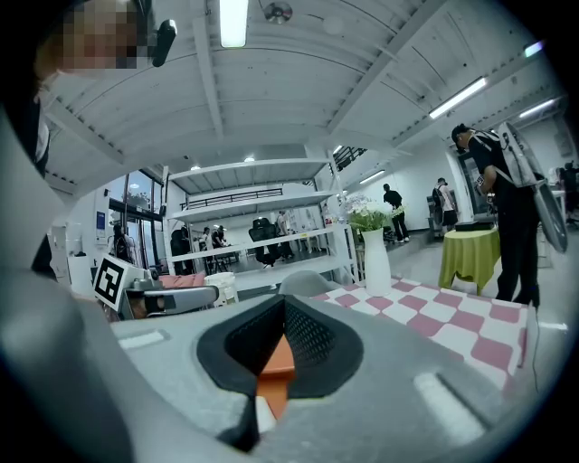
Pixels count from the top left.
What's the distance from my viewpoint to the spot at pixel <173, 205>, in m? 5.45 m
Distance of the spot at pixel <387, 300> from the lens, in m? 0.36 m
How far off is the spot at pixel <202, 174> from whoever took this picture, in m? 1.32 m
